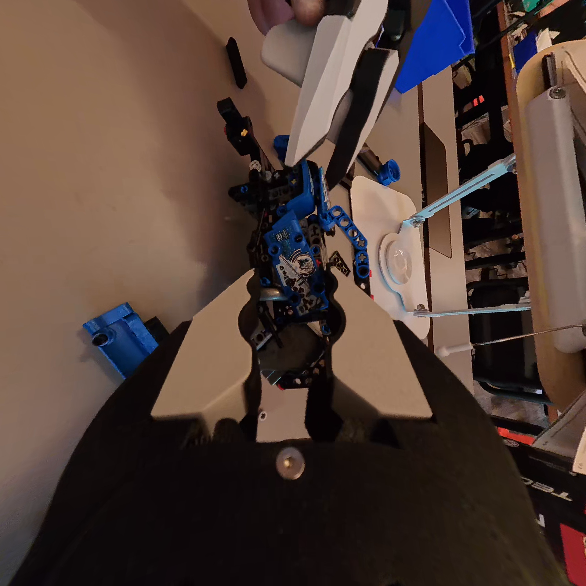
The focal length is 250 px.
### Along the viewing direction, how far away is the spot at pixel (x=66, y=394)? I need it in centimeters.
It's roughly 13.7 cm from the lens.

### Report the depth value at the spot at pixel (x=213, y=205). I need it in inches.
Roughly 8.0 in from the viewpoint.

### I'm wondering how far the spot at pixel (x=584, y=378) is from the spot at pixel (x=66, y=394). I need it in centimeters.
Straight line: 33.7 cm.

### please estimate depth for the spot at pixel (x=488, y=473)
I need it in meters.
0.052 m or so.

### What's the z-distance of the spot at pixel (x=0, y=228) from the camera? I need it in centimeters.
Roughly 12.9 cm.

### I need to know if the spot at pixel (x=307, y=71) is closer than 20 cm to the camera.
Yes.

